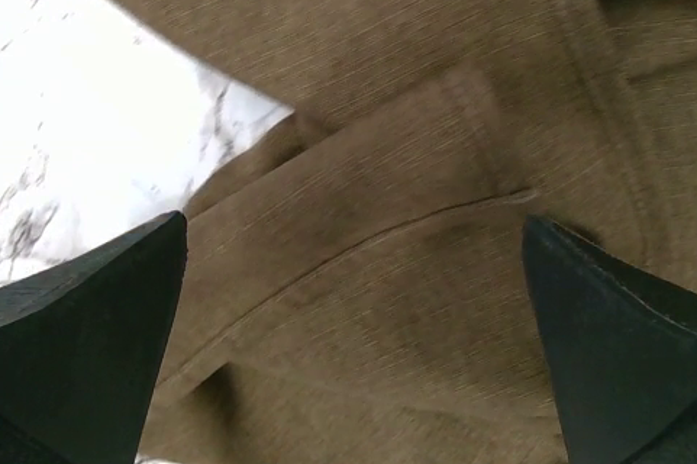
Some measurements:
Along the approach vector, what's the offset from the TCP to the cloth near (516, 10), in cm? 5.3cm
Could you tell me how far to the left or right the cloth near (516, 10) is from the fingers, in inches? 1.8in to the right
